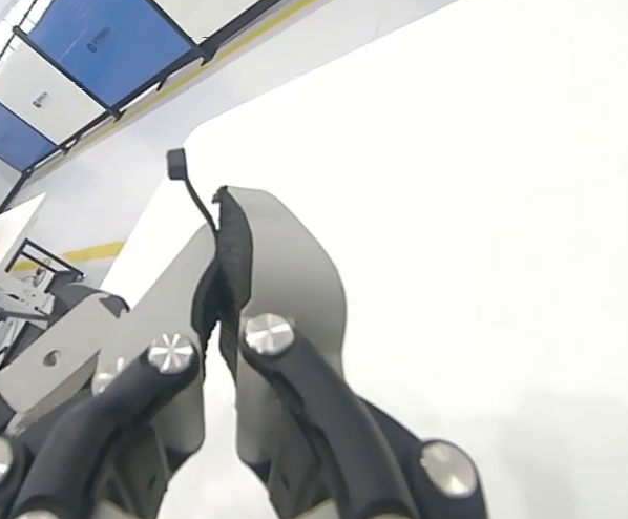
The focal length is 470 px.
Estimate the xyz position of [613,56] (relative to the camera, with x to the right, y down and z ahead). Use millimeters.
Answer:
(178, -125, 298)

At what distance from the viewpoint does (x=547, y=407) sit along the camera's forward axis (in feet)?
0.750

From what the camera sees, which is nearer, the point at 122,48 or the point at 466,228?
the point at 466,228

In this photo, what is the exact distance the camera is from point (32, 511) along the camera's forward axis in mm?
62

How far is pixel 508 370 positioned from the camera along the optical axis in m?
0.246

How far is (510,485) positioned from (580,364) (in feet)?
0.201

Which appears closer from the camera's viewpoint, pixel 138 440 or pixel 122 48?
pixel 138 440

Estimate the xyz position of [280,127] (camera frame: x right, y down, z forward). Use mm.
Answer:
(-42, -152, 521)

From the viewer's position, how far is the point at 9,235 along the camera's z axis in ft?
5.167

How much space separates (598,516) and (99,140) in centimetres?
426.0

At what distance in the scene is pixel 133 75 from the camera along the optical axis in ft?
10.393

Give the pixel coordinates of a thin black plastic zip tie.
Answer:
(182, 174)

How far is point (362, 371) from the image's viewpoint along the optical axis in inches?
11.64

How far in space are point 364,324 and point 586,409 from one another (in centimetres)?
12.6

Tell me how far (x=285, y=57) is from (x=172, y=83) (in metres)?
1.339

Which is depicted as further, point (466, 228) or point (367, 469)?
point (466, 228)

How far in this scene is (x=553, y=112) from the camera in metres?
0.304

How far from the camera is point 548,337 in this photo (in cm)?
24.2
